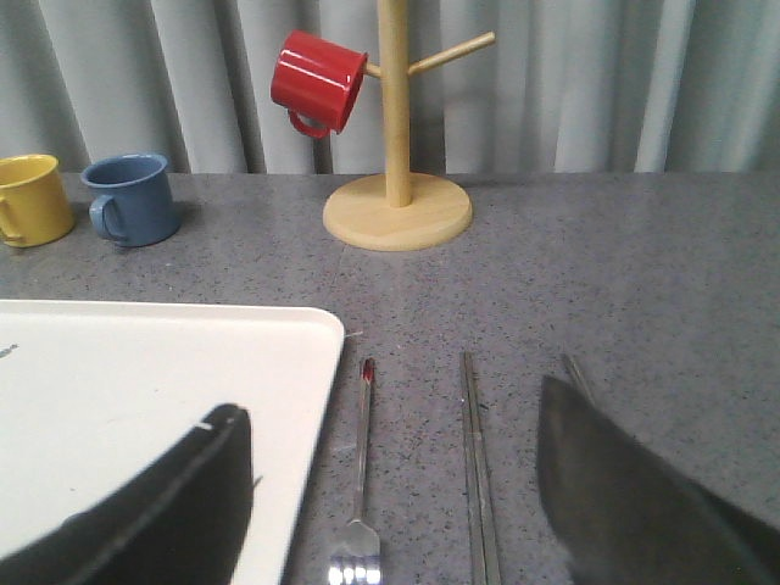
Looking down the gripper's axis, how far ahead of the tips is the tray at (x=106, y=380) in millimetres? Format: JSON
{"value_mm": 263}
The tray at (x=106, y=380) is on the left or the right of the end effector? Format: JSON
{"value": "left"}
